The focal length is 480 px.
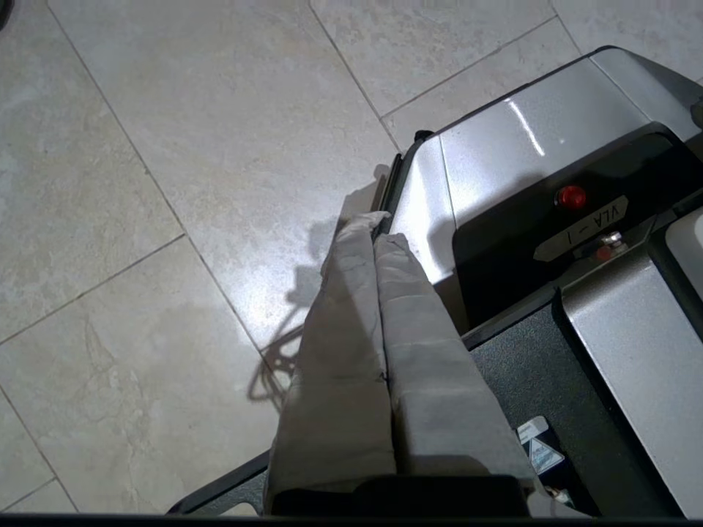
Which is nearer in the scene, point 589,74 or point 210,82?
point 589,74

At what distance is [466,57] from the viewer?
2.441 ft

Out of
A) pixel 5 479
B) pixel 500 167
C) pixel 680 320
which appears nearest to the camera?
pixel 680 320

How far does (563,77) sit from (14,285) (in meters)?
0.75

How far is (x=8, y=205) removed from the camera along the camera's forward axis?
25.77 inches

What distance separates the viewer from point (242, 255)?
27.21 inches

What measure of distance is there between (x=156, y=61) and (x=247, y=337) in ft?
1.42

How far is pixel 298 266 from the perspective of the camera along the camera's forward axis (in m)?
0.70

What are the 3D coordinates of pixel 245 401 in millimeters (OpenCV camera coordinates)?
(-157, 203, 684)

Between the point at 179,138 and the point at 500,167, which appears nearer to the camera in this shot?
the point at 500,167

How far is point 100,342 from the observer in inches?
26.07

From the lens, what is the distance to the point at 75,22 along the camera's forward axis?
0.67 m

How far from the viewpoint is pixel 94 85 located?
26.54 inches

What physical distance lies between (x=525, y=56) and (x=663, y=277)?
641 mm

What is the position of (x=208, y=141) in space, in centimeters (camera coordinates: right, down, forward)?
(-21.3, -18.0, 69.1)

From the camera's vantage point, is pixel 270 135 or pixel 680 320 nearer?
pixel 680 320

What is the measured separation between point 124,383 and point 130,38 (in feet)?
1.66

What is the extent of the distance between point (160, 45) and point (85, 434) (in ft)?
1.90

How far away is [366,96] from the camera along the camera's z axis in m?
0.72

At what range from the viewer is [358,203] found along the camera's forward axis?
716 mm

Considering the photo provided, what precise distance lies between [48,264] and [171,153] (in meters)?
0.24

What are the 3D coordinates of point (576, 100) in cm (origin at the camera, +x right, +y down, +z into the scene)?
(22.7, -16.5, 49.0)

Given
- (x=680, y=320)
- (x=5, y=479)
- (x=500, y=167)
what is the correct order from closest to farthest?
(x=680, y=320)
(x=500, y=167)
(x=5, y=479)
